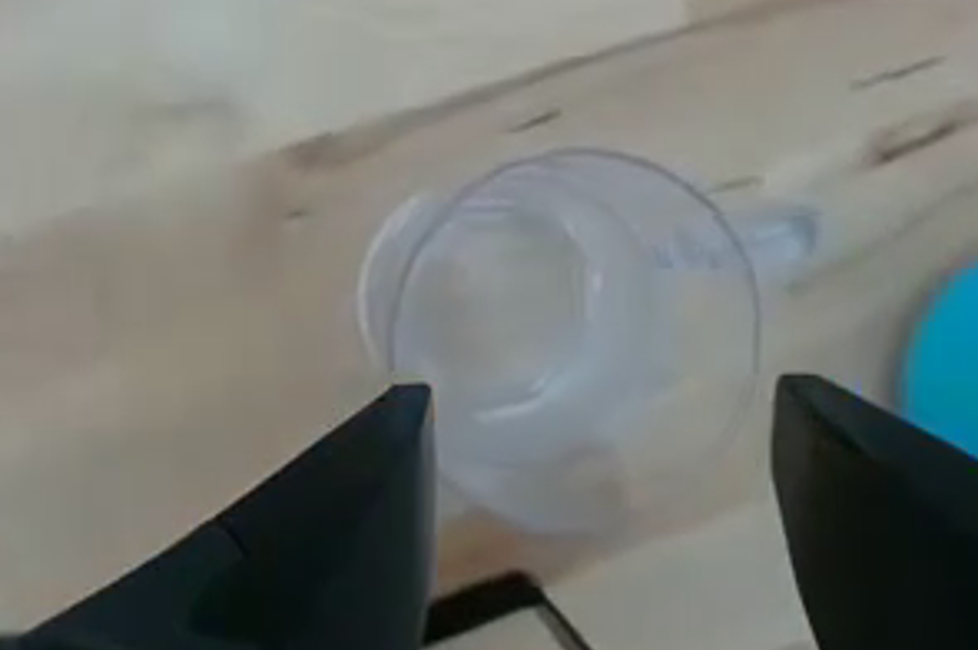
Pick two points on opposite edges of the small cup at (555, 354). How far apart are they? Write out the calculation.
Actual size ≈ 10.0 cm
Endpoints: (505, 519), (616, 158)
Size in the image = √((616 - 505)² + (519 - 158)²) = 378 px
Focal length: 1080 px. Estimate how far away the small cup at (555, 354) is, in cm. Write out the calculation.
Depth = focal length · actual size / size in the image = 1080 · 10.0 / 378 = 28.6 cm
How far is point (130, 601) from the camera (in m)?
0.063
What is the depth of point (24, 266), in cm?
25.5
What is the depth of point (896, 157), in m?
0.309
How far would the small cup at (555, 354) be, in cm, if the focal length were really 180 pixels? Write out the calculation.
Depth = focal length · actual size / size in the image = 180 · 10.0 / 378 = 4.8 cm
